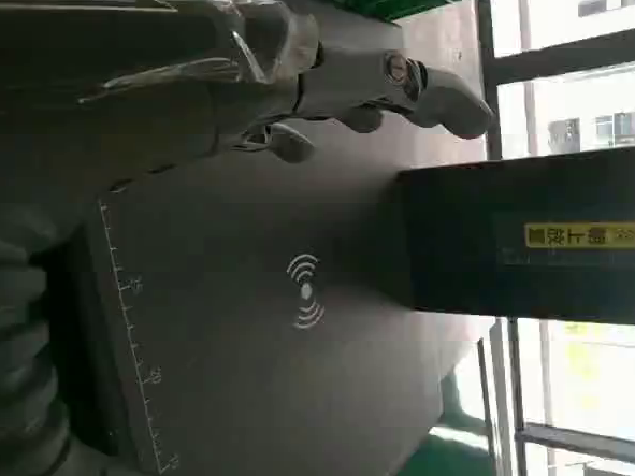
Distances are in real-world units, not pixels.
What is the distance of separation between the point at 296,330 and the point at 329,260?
0.241 ft

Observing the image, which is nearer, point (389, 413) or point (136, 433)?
point (136, 433)

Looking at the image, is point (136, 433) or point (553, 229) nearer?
point (136, 433)

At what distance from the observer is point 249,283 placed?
323 millimetres

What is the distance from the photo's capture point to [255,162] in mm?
328

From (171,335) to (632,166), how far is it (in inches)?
15.54

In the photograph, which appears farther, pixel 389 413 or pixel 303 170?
pixel 389 413

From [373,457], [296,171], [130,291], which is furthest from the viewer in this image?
[373,457]

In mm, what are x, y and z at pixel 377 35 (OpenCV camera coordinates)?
(66, -219, 494)

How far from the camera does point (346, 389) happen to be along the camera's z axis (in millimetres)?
439

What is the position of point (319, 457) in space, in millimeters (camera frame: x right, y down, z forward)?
(3, 190, 399)

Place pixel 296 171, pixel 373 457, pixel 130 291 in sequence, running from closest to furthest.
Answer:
pixel 130 291, pixel 296 171, pixel 373 457

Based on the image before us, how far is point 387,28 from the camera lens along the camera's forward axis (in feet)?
1.692

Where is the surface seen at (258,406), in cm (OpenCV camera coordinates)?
(-4.0, 11.9, 33.0)

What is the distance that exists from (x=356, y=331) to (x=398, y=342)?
0.367 ft

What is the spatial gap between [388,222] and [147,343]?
0.316 meters

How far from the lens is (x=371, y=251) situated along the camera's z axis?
18.84 inches

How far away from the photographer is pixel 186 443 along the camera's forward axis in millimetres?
277

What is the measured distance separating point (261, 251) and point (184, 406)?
0.365ft

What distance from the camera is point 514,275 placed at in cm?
46.8

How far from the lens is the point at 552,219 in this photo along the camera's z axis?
1.406 ft

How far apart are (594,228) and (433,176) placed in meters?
0.173

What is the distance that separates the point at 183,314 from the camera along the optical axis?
275 mm
